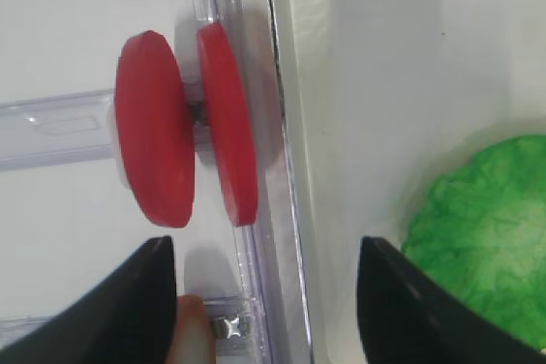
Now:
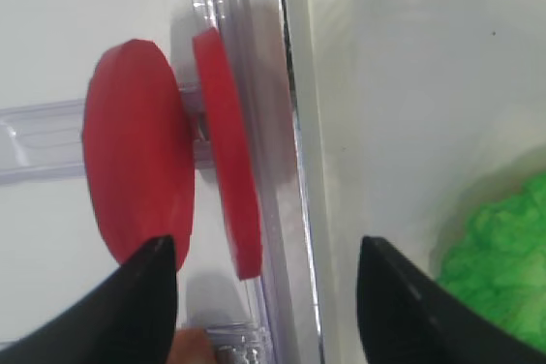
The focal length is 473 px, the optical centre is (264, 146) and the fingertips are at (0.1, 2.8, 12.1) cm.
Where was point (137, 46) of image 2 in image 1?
[152, 38]
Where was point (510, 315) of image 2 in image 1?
[469, 274]
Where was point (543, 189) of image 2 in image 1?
[489, 161]
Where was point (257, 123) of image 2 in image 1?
[248, 111]
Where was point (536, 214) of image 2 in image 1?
[485, 183]
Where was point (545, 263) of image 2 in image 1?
[495, 227]
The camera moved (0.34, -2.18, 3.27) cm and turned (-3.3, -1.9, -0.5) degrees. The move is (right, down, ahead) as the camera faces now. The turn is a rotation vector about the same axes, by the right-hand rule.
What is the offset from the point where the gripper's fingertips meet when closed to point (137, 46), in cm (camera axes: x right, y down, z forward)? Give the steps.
In image 1: (152, 38)
Lens distortion: small
Without the rotation = (152, 38) rotated by (3.3, 1.9, 0.5) degrees = (168, 9)
Parallax in y = 9 − 46 = -37 px
Pixels from centre = 9 − 146 = -137 px
Depth = (focal length × move down − pixels from centre × move ahead) / parallax = (473 × (-2.18) − (-137) × 3.27) / (-37) = (-1031.14 − (-447.99)) / (-37) = -583.15 / (-37) = 15.8 cm
Right of the camera = (x − centre x) × depth / focal length = (137 − 264) × 15.8 / 473 = -4.2 cm
Down from the camera = (y − centre y) × depth / focal length = (46 − 146) × 15.8 / 473 = -3.3 cm
Offset = (right, down, depth) − fingertips = (-4.2, -3.3, 15.8) − (0.1, 2.8, 12.1) = (-4.3, -6.1, 3.7) cm
Would the fingertips close on that exact spot? no
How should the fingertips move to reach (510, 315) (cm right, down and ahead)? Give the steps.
In image 1: (469, 274)
Lens distortion: small
Without the rotation = (469, 274) rotated by (3.3, 1.9, 0.5) degrees = (484, 249)
Parallax in y = 249 − 315 = -66 px
Pixels from centre = 249 − 146 = 103 px
Depth = (focal length × move down − pixels from centre × move ahead) / parallax = (473 × (-2.18) − 103 × 3.27) / (-66) = (-1031.14 − 336.81) / (-66) = -1367.95 / (-66) = 20.7 cm
Right of the camera ≈ 10.6 cm
Down from the camera ≈ 7.3 cm
Offset = (right, down, depth) − fingertips = (10.6, 7.3, 20.7) − (0.1, 2.8, 12.1) = (10.5, 4.5, 8.6) cm
Would the fingertips close on that exact spot? no
